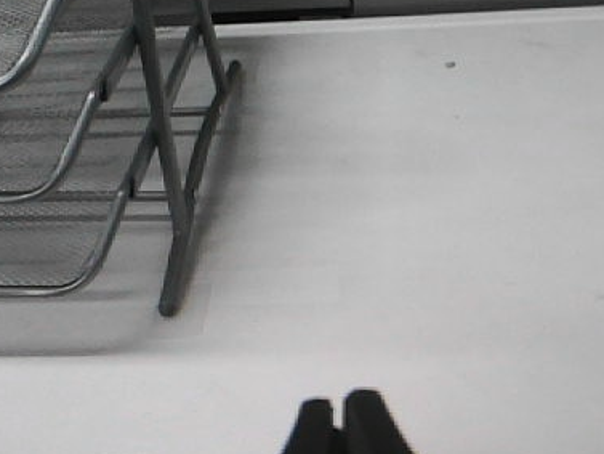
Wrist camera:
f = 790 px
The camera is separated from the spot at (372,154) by 55.9 centimetres.
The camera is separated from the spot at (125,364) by 42.8 centimetres.
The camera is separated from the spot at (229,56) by 68.6 centimetres.
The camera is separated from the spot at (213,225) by 51.3 centimetres.
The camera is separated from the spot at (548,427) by 36.9 centimetres.
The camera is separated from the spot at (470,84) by 61.7 centimetres.
